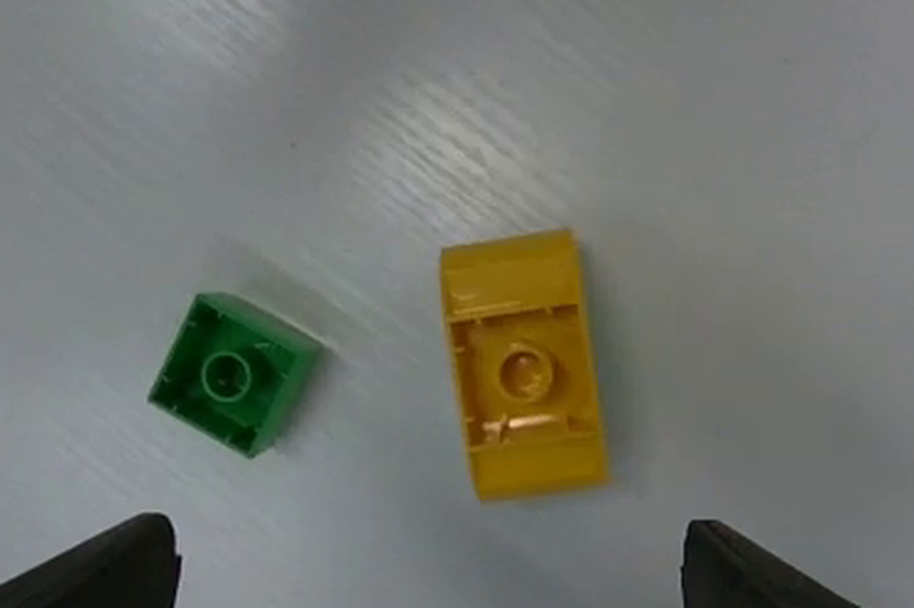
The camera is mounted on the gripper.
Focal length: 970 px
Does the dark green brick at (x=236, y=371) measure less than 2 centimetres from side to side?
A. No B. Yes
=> A
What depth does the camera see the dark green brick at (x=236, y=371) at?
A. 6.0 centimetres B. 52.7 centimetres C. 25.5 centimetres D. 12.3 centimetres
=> C
